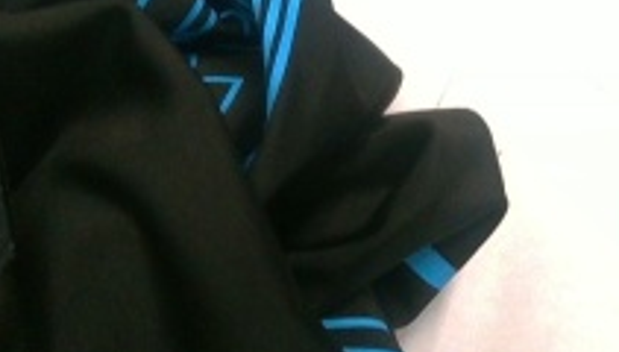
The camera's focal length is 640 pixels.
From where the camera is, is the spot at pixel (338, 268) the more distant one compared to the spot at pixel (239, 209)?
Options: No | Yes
Yes
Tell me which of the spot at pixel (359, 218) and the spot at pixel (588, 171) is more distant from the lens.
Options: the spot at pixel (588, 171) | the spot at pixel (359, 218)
the spot at pixel (588, 171)
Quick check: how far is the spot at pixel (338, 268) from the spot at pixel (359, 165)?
2.3 centimetres
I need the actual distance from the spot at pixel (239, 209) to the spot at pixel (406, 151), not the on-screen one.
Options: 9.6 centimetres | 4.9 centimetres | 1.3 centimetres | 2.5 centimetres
4.9 centimetres
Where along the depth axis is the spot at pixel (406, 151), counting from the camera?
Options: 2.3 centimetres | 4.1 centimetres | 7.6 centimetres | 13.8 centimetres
13.8 centimetres
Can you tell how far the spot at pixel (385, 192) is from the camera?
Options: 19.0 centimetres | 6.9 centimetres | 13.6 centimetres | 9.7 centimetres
13.6 centimetres
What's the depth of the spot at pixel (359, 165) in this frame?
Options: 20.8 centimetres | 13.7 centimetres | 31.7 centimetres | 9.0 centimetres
13.7 centimetres
